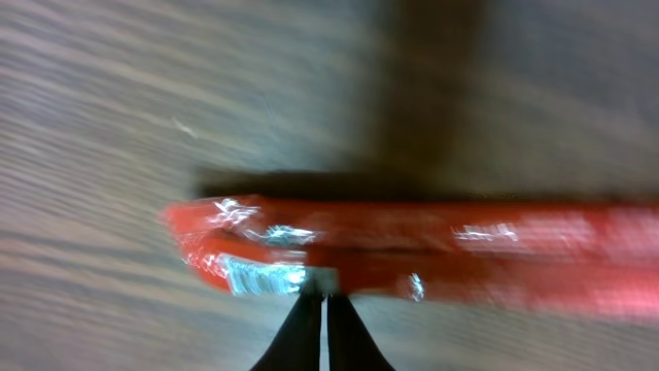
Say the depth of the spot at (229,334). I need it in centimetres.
That's 12.1 cm.
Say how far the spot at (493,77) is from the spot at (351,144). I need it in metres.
Straight line: 0.030 m.
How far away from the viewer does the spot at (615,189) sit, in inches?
2.6 in, roughly.
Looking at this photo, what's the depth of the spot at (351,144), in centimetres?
The spot at (351,144) sits about 7.3 cm away.
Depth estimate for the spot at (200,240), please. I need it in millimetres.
That's 93 mm.
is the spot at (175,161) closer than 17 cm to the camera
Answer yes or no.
yes
